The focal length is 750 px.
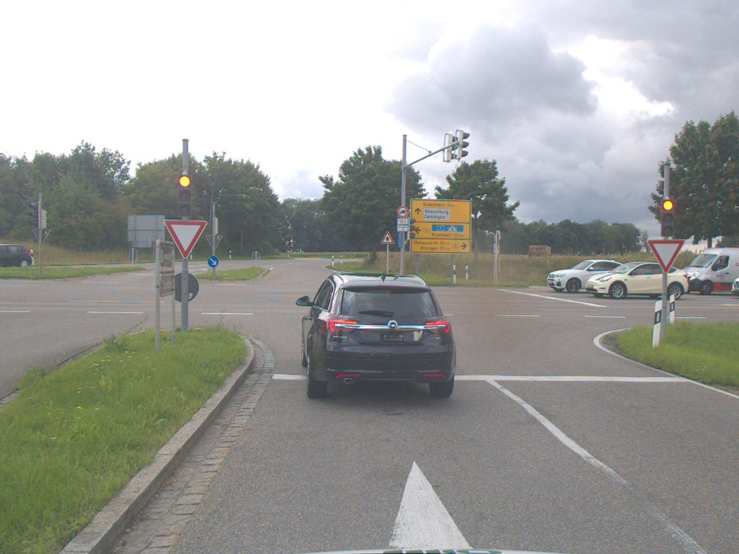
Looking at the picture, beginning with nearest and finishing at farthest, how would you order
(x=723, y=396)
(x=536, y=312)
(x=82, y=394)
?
(x=82, y=394), (x=723, y=396), (x=536, y=312)

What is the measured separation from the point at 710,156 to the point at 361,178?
33.2m

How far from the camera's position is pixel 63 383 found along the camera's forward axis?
26.6 ft

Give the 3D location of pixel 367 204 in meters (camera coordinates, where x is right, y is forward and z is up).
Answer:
(-0.13, 67.56, 6.26)

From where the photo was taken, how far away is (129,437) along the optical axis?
6.11 meters

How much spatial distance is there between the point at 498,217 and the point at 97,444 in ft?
173

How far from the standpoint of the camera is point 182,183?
263 ft

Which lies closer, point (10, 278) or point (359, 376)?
point (359, 376)

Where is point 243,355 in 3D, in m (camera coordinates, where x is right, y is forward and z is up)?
(-1.98, 11.84, -1.17)

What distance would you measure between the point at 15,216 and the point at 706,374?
76.5 m

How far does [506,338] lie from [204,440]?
1125 centimetres

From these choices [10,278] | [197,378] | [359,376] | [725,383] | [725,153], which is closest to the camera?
[359,376]

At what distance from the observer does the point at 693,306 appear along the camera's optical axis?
1132 inches

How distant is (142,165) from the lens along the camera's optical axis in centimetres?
7814

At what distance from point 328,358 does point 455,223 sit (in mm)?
32827

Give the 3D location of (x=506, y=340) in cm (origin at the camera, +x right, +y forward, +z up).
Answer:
(310, 1672, -136)

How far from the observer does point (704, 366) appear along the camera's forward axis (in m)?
11.5

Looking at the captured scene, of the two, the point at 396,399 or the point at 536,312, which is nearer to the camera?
the point at 396,399

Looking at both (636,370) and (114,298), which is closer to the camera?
(636,370)

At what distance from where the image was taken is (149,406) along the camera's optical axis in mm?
7106

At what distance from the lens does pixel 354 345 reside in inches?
328

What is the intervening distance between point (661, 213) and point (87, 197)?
48.2m

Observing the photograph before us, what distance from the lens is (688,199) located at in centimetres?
5027
